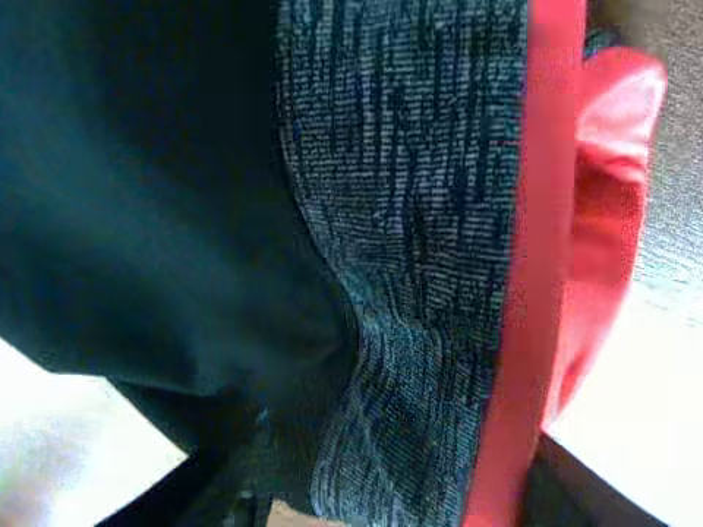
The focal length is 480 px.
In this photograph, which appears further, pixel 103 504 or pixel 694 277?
pixel 103 504

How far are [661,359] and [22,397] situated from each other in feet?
0.99

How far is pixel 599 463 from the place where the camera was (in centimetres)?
17.8

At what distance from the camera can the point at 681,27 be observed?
0.387 feet

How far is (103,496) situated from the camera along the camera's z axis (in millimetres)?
281

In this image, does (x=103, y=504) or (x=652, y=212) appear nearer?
(x=652, y=212)

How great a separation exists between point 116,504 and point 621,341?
0.924 feet

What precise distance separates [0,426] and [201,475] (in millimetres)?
282

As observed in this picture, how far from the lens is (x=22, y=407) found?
0.27 metres

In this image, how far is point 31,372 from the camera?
0.25 m

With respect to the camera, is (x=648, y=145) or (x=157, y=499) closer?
(x=157, y=499)

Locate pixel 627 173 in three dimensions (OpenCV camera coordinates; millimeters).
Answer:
(76, -25, 125)

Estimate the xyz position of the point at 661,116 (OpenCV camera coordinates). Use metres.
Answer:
(0.087, -0.041, 0.127)

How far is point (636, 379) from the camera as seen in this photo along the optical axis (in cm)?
16.0

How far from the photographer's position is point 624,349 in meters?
0.16

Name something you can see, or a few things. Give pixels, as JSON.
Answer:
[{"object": "grey-flecked knit band", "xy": [416, 220]}]

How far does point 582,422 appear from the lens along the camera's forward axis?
0.567 feet

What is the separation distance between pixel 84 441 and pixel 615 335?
266 mm
